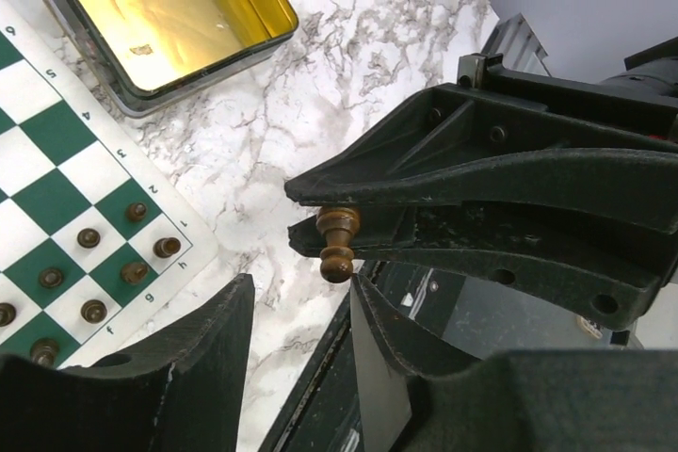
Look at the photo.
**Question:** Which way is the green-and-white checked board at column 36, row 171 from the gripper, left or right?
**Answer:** Relative to the gripper, the green-and-white checked board is on the left.

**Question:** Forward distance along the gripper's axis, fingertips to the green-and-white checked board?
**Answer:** Moving straight along its axis, the tool tip reaches the level of the green-and-white checked board after 143 millimetres.

